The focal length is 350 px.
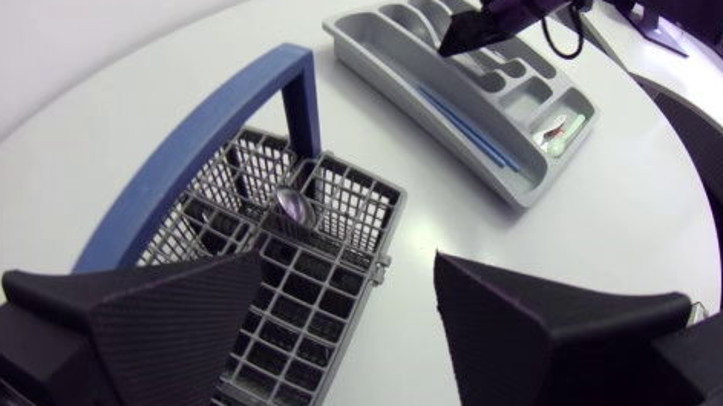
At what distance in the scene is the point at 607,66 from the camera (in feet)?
1.945

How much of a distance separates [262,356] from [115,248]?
0.109 metres

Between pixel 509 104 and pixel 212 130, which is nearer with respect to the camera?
pixel 212 130

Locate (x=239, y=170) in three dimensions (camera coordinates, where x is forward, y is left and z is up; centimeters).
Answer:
(22.5, 8.3, 2.1)

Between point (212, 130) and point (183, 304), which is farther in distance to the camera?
point (212, 130)

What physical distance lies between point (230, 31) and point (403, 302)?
1.609 feet

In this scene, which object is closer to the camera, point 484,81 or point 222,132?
point 222,132

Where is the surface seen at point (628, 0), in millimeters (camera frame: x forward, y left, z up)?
(852, -1020, 737)

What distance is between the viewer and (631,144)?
458 mm

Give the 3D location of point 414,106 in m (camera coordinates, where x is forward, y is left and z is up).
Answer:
(0.395, -0.062, 0.113)

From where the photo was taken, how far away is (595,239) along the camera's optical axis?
355 mm

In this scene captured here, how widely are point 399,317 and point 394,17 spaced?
442 millimetres

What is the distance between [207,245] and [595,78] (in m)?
0.718

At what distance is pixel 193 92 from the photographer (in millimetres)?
416

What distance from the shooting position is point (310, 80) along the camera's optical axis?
6.52 inches

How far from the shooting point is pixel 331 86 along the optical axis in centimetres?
44.4

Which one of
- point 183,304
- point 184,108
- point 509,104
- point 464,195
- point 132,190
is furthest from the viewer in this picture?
point 509,104

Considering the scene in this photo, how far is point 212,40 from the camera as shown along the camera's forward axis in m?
0.480

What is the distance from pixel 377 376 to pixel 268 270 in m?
0.149

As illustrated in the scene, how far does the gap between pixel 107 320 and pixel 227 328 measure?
47 millimetres

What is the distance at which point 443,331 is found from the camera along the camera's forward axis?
29.3 centimetres

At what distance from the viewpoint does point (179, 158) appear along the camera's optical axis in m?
0.100

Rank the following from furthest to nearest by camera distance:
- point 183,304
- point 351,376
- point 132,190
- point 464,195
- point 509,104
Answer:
point 509,104 > point 464,195 > point 351,376 > point 132,190 > point 183,304
